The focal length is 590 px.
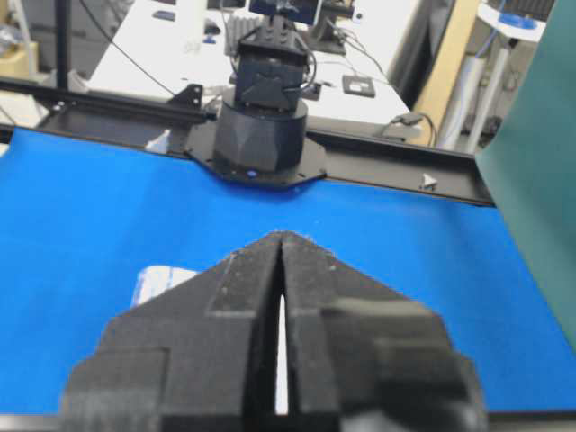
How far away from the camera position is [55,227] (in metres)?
0.625

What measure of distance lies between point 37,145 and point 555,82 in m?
0.647

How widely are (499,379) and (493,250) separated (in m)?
0.244

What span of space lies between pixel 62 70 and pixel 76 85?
0.108 feet

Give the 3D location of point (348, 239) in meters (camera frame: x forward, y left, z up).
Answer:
(0.709, -0.078, -0.018)

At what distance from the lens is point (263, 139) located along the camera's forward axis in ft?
2.492

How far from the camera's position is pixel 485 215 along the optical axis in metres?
0.828

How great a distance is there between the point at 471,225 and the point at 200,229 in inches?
14.68

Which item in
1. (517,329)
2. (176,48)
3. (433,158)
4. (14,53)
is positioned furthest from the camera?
(14,53)

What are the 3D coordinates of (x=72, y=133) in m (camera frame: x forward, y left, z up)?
(0.855, 0.309, 0.133)

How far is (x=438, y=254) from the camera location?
717 millimetres

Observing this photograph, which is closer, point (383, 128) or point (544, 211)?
point (544, 211)

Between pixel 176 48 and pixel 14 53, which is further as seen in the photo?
pixel 14 53

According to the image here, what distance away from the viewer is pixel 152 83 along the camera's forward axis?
1075 mm

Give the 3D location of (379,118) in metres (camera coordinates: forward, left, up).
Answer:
(1.145, -0.186, 0.208)

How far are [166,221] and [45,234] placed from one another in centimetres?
13.1

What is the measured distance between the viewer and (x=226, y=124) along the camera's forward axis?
0.774 m

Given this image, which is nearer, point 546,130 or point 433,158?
point 546,130

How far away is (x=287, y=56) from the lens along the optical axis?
0.698 metres

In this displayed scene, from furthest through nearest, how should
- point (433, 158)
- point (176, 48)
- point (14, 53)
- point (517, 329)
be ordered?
point (14, 53)
point (176, 48)
point (433, 158)
point (517, 329)

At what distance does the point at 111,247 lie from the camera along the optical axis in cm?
61.0

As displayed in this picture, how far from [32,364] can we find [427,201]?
0.568 metres

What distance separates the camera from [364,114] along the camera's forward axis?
1.145 meters
